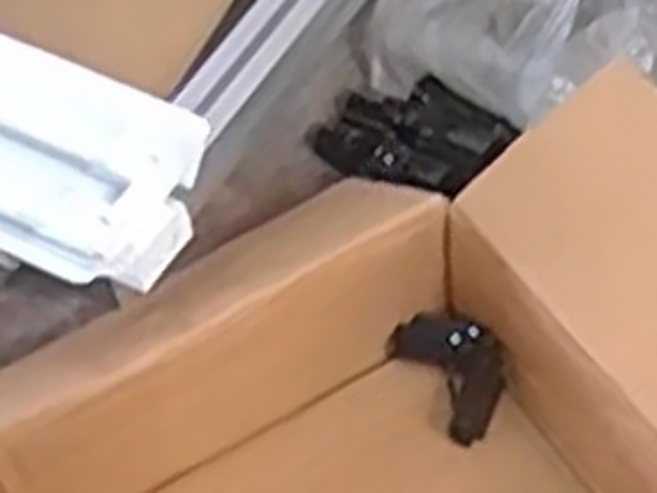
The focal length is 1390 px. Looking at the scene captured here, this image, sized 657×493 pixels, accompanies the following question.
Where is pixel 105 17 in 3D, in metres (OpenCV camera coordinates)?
(-0.156, -0.160, 1.019)

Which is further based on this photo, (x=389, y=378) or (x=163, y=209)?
(x=389, y=378)

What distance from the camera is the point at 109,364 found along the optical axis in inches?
31.30

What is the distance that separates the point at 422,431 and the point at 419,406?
0.059 feet

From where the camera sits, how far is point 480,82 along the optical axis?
99.7cm

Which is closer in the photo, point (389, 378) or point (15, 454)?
point (15, 454)

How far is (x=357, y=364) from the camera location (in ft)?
2.946

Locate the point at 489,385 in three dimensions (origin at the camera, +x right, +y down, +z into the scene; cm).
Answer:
(10.1, 8.7, 87.0)

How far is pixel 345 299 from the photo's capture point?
848 millimetres

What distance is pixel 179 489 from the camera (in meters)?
0.870

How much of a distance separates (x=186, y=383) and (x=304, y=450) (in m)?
0.103

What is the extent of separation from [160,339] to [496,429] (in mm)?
224

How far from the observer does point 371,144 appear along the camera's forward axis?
3.335 feet

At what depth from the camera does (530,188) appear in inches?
31.93

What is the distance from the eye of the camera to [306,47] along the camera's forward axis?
93.6 cm

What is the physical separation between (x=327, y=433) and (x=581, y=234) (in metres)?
0.213

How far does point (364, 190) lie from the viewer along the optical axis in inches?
35.12

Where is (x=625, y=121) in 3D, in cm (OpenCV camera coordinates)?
(16.9, -7.1, 78.7)

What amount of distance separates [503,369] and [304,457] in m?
0.138

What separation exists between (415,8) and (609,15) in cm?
15.3
